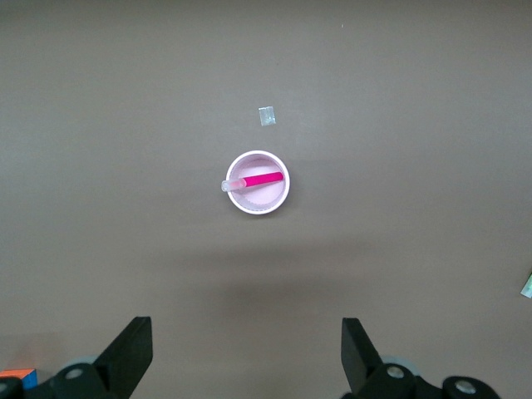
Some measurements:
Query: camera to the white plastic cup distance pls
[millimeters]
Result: Approx. 544 millimeters
